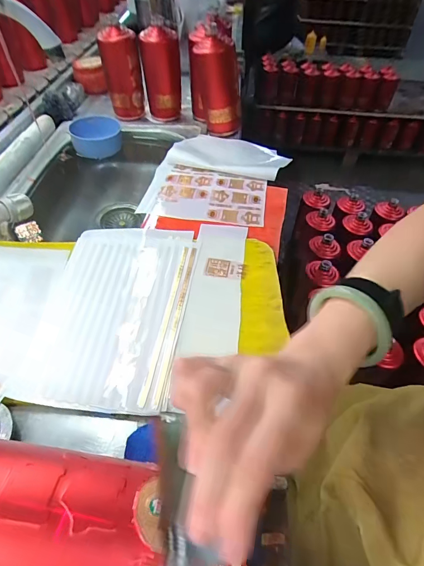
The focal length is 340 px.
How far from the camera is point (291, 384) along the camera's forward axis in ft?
0.635

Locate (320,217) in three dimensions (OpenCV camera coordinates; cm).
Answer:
(30.0, -18.1, 93.6)

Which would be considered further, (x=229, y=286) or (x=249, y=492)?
(x=229, y=286)

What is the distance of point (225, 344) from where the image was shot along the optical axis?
383 millimetres

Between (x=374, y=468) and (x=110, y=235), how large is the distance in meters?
0.426

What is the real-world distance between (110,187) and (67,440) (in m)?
0.569

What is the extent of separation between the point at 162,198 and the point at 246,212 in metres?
0.150

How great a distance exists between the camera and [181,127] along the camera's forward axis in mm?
819

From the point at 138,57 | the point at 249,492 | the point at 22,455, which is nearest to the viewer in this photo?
the point at 249,492

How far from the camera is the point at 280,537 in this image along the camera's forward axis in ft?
0.872

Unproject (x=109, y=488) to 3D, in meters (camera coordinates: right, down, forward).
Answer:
(-0.060, 0.119, 0.197)

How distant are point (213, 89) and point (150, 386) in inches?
25.26

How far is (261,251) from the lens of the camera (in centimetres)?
49.1

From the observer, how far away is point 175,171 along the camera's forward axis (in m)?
0.659

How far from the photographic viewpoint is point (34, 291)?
444 mm

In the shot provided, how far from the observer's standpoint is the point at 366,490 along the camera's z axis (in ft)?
0.870

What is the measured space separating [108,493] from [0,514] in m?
0.053

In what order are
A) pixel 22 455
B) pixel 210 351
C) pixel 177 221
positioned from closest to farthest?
pixel 22 455 → pixel 210 351 → pixel 177 221

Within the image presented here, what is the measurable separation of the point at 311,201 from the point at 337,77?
149.0 centimetres

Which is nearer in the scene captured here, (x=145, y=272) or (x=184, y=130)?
(x=145, y=272)

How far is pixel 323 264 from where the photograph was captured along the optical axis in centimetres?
78.5

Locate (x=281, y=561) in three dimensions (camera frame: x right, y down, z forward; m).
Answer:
(0.052, 0.209, 0.255)

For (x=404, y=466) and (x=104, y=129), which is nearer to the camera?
(x=404, y=466)
